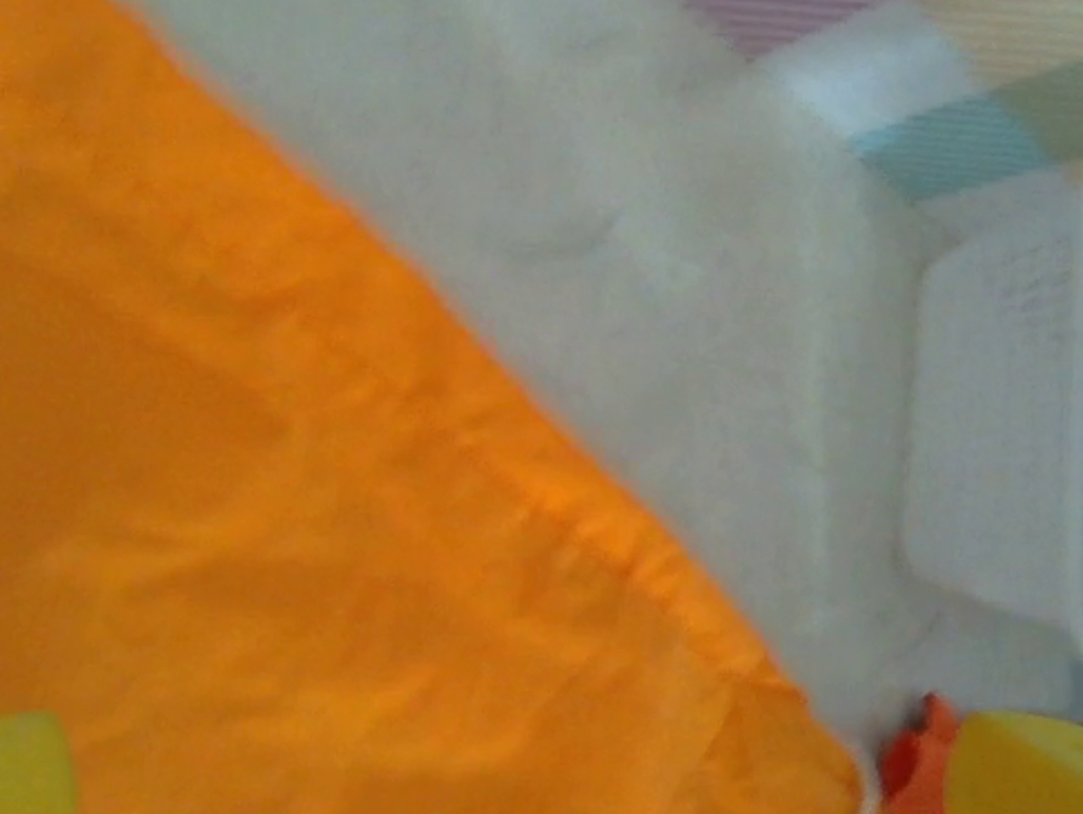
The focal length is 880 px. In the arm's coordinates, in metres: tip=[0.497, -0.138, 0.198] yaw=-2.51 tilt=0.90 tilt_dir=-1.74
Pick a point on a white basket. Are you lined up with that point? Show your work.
White basket: at (1052, 469)
Spot straight below the gripper: (76, 638)
Offset right in the image ≈ 0.410 m
Offset up in the image ≈ 0.052 m
Image right, in the arm's axes = (cos(yaw), sin(yaw)) = (cos(-2.51), sin(-2.51)) = (-0.807, -0.590)
Image up, in the arm's axes = (-sin(yaw), cos(yaw)) = (0.590, -0.807)
Move = offset right × image right + offset up × image up = 0.410 × (-0.807, -0.590) + 0.052 × (0.590, -0.807) = (-0.300, -0.284) m
Goal = tip + move = (0.497, -0.138) + (-0.300, -0.284) = (0.197, -0.422) m
Length of the move = √((-0.300)² + (-0.284)²) = 0.413 m
Lined up (within 0.02 m)? 0.413 ≥ 0.02, so no
